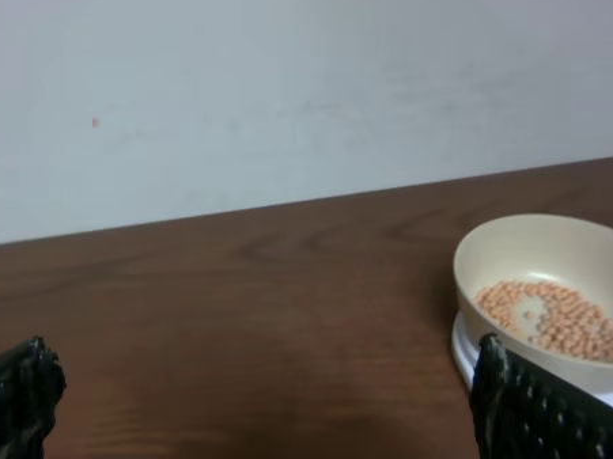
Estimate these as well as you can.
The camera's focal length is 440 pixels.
<question>Is the bowl at (563, 250) left or right of the robot hand?</question>
<answer>right</answer>
<question>Forward gap along the tool axis between gripper tips and the bowl at (563, 250), in cm? Round it.</question>
<answer>28</answer>
